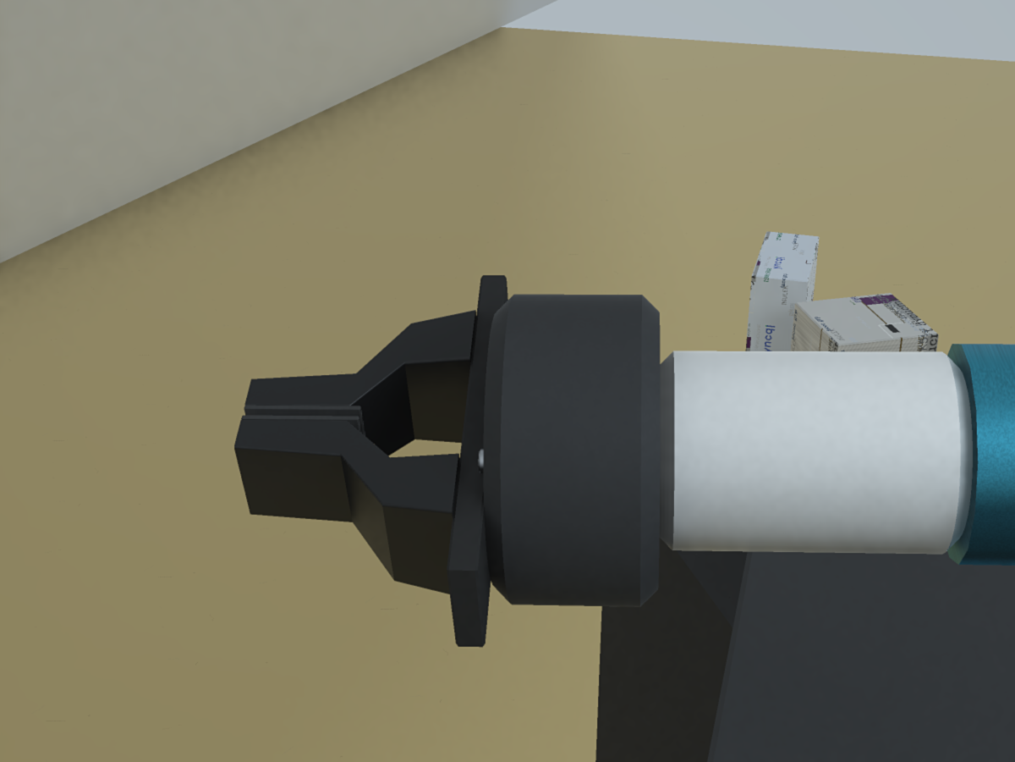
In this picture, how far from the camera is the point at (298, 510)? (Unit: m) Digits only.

0.35

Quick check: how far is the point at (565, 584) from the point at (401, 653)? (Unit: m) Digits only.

1.74

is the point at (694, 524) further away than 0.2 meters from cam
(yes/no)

yes

